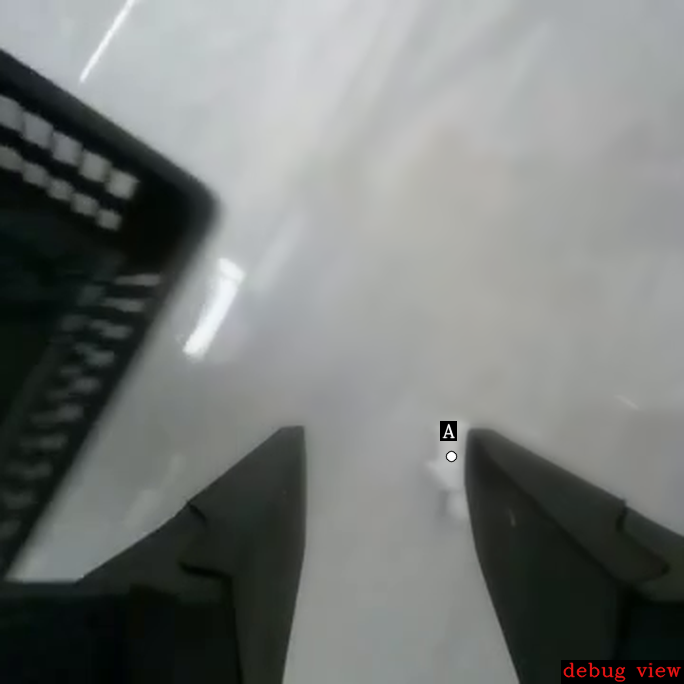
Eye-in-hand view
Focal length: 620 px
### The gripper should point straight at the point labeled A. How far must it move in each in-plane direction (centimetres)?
I'd say 3.2 cm right and 5.6 cm down.

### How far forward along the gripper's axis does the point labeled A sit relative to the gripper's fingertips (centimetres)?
Close to 9.6 cm.

